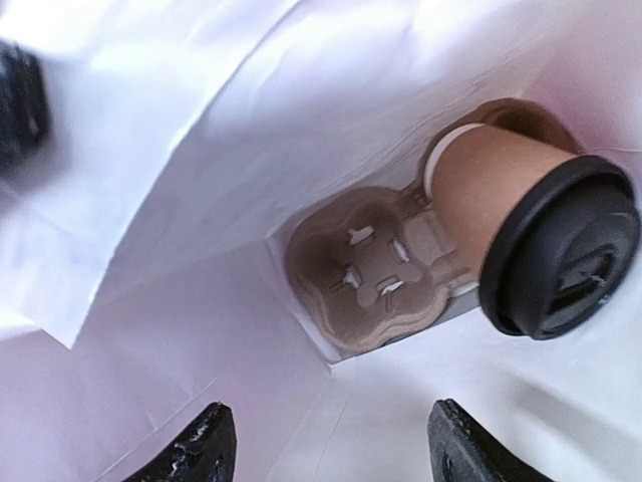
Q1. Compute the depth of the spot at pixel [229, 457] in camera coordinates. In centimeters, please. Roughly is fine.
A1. Roughly 9 centimeters.

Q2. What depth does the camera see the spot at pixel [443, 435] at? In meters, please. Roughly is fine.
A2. Depth: 0.08 meters.

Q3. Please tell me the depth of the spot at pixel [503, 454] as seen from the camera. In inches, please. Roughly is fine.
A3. It's roughly 2 inches from the lens.

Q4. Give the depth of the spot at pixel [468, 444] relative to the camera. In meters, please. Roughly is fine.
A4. Estimated at 0.07 meters.

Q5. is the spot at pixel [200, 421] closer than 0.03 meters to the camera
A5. no

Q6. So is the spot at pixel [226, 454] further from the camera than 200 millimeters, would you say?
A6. no

